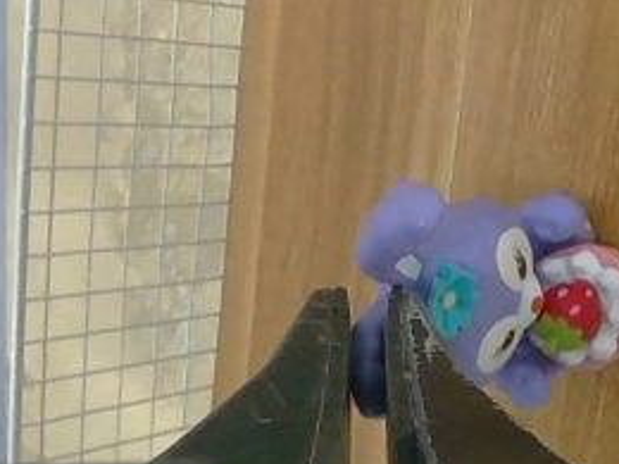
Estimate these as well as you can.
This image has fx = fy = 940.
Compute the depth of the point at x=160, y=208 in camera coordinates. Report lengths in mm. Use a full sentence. The z-distance from the camera to the point at x=160, y=208 is 367 mm.
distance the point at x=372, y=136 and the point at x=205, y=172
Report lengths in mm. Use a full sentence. The point at x=372, y=136 and the point at x=205, y=172 sit about 95 mm from each other.
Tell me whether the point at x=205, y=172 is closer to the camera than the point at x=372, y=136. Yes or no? no
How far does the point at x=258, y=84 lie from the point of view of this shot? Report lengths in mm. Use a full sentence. From where the picture was taken, the point at x=258, y=84 is about 305 mm away.
